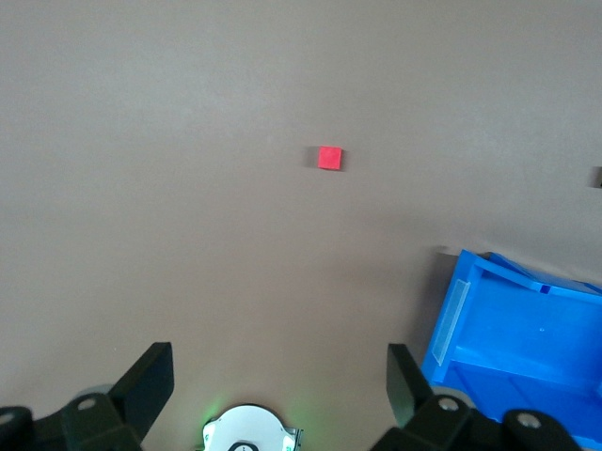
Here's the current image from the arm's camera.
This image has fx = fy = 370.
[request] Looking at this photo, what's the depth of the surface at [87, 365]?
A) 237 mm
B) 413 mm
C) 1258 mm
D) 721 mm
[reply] D
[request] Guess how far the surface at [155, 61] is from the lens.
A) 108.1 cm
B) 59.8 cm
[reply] B
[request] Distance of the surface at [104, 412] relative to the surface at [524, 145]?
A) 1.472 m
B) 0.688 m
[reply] B
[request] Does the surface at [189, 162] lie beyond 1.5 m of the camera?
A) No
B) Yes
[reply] A
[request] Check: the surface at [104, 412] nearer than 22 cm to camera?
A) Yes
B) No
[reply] A
